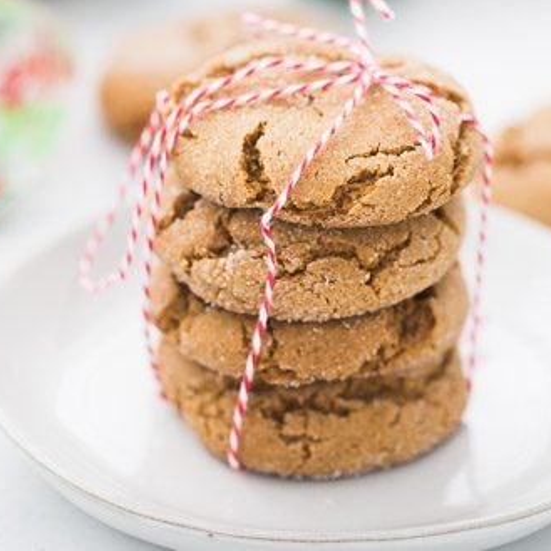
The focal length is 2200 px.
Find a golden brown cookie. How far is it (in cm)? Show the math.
Pixel: (315, 342)
Edge pixels: (164, 335), (456, 335)
Apparent size = 456 - 164 = 292 px
Actual size ~ 6.6 cm
Distance from the camera = focal length * actual size / apparent size = 2200 * 6.6 / 292 = 49.7 cm
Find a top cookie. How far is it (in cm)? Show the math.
Pixel: (352, 156)
Edge pixels: (185, 133), (476, 156)
Apparent size = sqrt((476 - 185)**2 + (156 - 133)**2) = 292 px
Actual size ~ 6.4 cm
Distance from the camera = focal length * actual size / apparent size = 2200 * 6.4 / 292 = 48.2 cm
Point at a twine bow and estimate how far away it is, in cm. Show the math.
Pixel: (210, 99)
Edge pixels: (92, 290), (391, 19)
Apparent size = sqrt((391 - 92)**2 + (290 - 19)**2) = 404 px
Actual size ~ 9.1 cm
Distance from the camera = focal length * actual size / apparent size = 2200 * 9.1 / 404 = 49.6 cm
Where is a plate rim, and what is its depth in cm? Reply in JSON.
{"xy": [322, 538], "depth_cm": 46.3}
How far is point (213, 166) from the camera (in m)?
0.483
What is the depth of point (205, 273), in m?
0.491
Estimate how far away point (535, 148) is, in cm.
61.5
